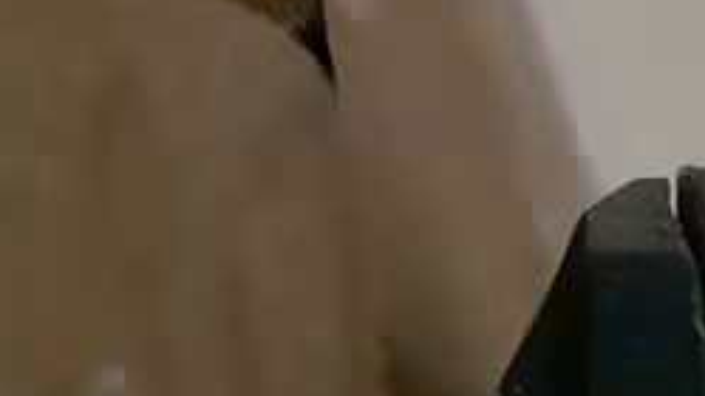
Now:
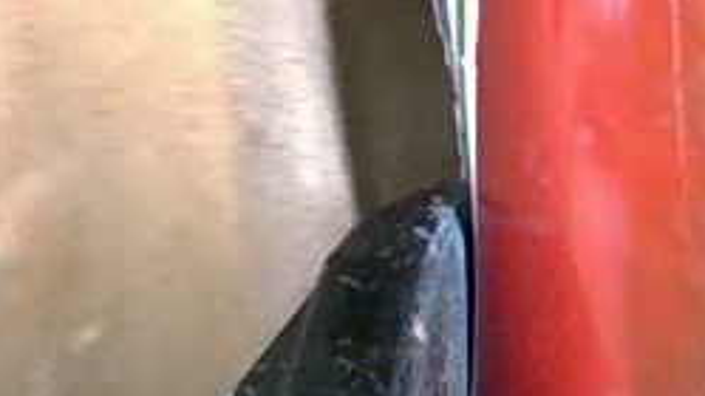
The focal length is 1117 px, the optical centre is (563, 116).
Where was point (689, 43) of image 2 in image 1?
out of view
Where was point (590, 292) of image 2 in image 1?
out of view
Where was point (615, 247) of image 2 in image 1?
out of view
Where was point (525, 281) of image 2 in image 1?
out of view
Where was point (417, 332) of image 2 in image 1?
on the gripper
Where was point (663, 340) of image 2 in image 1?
out of view
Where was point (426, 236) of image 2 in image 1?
on the gripper
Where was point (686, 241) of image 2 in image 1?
out of view
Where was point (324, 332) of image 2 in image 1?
on the gripper
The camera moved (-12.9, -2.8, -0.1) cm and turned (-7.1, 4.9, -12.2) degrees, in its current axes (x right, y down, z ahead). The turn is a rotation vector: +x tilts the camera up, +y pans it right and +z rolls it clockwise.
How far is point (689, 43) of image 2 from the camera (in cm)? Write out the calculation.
Same point in image 1: out of view, so can't triangulate
Depth ≈ 8.7 cm
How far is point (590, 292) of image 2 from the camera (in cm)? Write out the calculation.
Same point in image 1: out of view, so can't triangulate
Depth ≈ 8.7 cm
